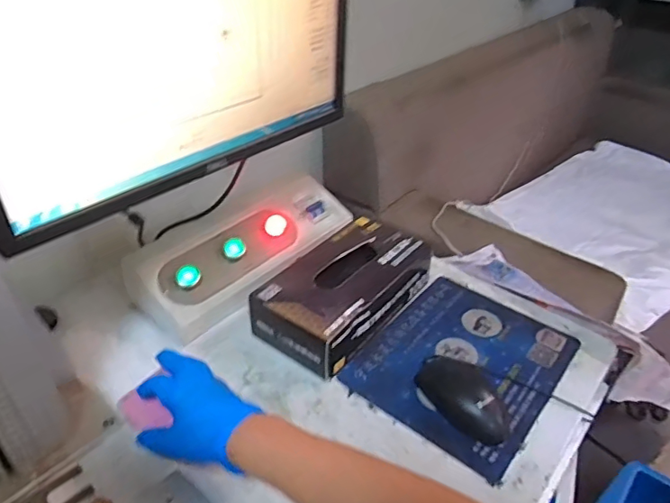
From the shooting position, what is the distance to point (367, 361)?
60.6 centimetres

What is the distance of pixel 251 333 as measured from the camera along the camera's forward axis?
624 mm

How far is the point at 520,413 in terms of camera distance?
545 mm

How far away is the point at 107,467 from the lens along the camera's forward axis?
492 millimetres

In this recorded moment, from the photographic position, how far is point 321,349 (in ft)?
1.817

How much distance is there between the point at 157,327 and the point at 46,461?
0.661 feet

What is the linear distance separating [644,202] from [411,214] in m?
0.751

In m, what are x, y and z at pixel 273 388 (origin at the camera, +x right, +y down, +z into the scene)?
(-0.068, 0.151, 0.574)

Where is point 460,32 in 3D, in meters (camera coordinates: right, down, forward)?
(0.379, -0.658, 1.560)

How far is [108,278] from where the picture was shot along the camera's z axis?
70.8 centimetres

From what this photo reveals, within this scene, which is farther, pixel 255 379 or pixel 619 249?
pixel 619 249

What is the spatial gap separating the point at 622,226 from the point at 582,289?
1.729ft

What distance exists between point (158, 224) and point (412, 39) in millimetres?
1087

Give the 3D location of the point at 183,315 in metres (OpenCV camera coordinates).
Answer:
(-0.179, 0.075, 0.610)

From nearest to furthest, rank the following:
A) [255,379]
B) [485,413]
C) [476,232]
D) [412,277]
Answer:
[485,413], [255,379], [412,277], [476,232]

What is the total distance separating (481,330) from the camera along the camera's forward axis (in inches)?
25.45

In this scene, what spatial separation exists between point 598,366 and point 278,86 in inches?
19.71

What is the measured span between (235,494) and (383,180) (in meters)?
0.761

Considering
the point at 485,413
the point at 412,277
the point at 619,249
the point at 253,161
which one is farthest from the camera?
the point at 619,249

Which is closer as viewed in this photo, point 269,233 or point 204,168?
point 204,168

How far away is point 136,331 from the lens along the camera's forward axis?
0.643m

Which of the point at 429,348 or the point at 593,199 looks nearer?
the point at 429,348

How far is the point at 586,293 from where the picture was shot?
0.973 metres
